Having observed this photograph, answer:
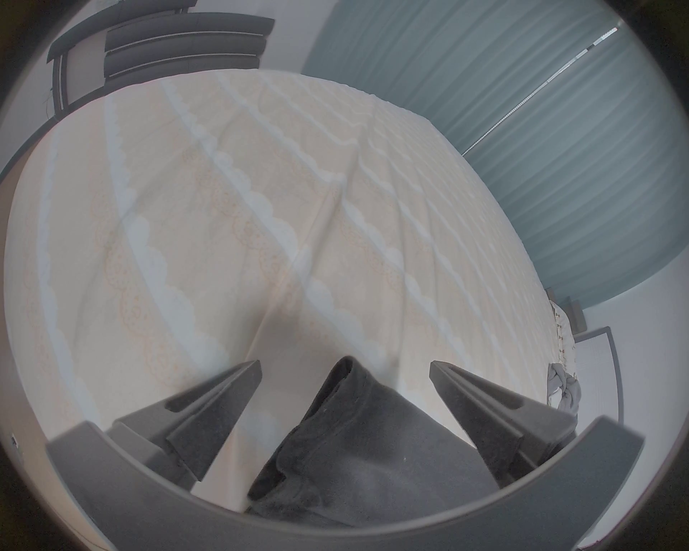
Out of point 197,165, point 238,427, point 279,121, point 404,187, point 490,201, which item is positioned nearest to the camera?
point 238,427

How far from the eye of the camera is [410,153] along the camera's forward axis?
0.321 m

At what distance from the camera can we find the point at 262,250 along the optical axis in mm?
108

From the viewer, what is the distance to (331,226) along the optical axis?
0.142 meters

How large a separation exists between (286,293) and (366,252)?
0.075 metres

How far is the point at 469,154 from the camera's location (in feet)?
3.344

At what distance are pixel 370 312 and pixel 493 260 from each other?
36.5 cm

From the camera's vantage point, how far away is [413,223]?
8.07 inches

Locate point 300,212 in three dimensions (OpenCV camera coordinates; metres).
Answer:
(-0.032, -0.047, 0.133)

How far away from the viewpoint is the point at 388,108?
18.02 inches

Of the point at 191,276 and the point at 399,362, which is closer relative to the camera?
the point at 191,276

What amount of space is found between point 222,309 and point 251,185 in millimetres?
92

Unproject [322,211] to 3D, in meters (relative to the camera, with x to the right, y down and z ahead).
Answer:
(-0.016, -0.051, 0.143)

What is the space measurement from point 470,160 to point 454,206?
1222mm

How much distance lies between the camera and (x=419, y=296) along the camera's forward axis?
0.163 meters

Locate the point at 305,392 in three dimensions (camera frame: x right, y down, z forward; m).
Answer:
(-0.020, 0.063, 0.089)

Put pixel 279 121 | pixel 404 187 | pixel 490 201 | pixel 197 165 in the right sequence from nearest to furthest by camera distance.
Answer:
1. pixel 197 165
2. pixel 279 121
3. pixel 404 187
4. pixel 490 201

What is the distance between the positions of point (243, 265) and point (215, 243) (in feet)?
0.072

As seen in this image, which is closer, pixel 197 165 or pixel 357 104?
pixel 197 165

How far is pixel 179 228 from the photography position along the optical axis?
0.086 meters

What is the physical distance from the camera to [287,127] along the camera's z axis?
0.574 ft

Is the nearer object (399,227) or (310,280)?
(310,280)

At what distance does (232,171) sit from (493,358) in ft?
1.177
